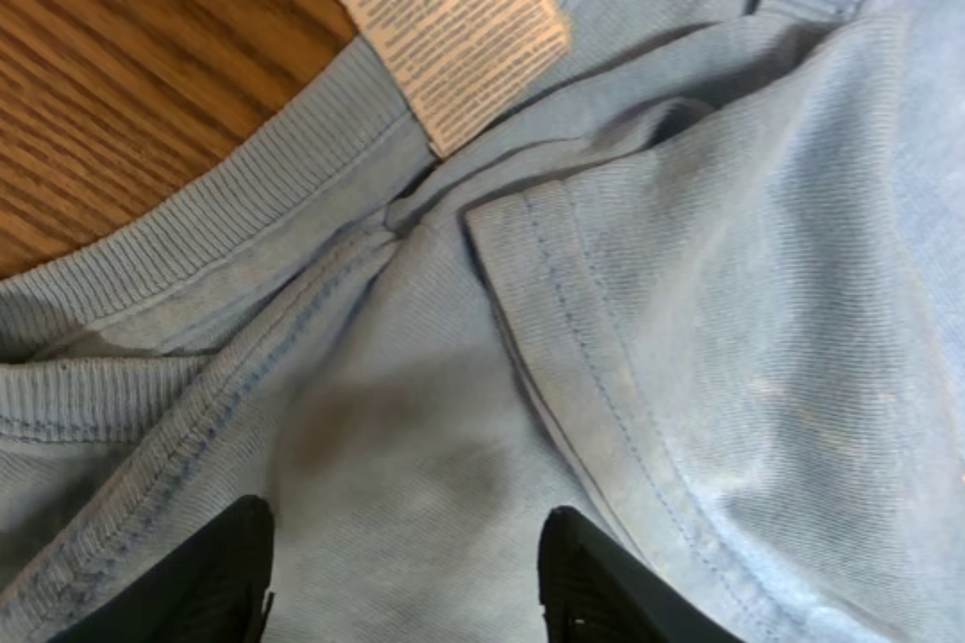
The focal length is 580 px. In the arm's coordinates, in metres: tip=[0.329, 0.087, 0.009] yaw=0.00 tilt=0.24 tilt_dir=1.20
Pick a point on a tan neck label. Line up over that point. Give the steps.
Tan neck label: pixel (467, 50)
Spot straight below the gripper: (399, 480)
Gap right in the picture ≈ 0.011 m
Gap up in the picture ≈ 0.076 m
Picture right, in the arm's axes = (cos(yaw), sin(yaw)) = (cos(0.00), sin(0.00)) = (1.000, 0.000)
Picture up, in the arm's axes = (-sin(yaw), cos(yaw)) = (0.000, 1.000)
Move = gap right · picture right + gap up · picture up = 0.011 · (1.000, 0.000) + 0.076 · (0.000, 1.000) = (0.011, 0.076) m
Goal = tip + move = (0.329, 0.087) + (0.011, 0.076) = (0.340, 0.163) m
Length of the move = √(0.011² + 0.076²) = 0.077 m
Lined up before moving (within 0.02 m)? 0.077 ≥ 0.02, so no
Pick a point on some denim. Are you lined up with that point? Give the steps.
Denim: pixel (620, 318)
Spot straight below the gripper: (399, 480)
Gap right in the picture ≈ 0.040 m
Gap up in the picture ≈ 0.031 m
Picture right, in the arm's axes = (cos(yaw), sin(yaw)) = (cos(0.00), sin(0.00)) = (1.000, 0.000)
Picture up, in the arm's axes = (-sin(yaw), cos(yaw)) = (0.000, 1.000)
Move = gap right · picture right + gap up · picture up = 0.040 · (1.000, 0.000) + 0.031 · (0.000, 1.000) = (0.040, 0.031) m
Goal = tip + move = (0.329, 0.087) + (0.040, 0.031) = (0.369, 0.118) m
Length of the move = √(0.040² + 0.031²) = 0.051 m
Lined up (within 0.02 m)? 0.051 ≥ 0.02, so no
